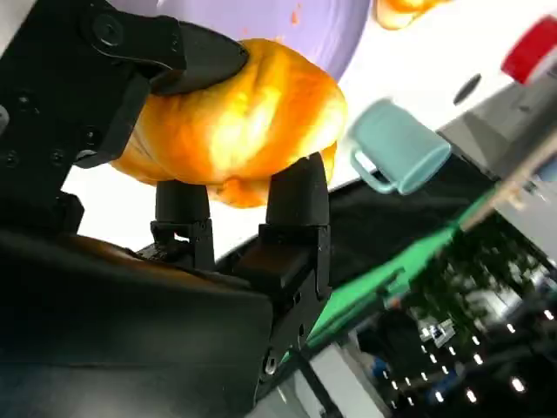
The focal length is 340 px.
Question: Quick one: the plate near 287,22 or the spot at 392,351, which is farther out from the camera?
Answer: The more distant is the spot at 392,351.

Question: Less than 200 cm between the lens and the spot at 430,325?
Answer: No

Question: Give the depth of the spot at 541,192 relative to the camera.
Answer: About 201 cm from the camera.

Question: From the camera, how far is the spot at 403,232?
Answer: The camera is 85 cm from the spot at 403,232.

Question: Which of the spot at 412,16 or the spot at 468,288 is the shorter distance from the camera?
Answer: The spot at 412,16 is closer to the camera.

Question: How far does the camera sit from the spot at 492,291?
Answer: 357 cm or so.

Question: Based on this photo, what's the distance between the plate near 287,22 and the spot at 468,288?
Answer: It comes to 410 cm.

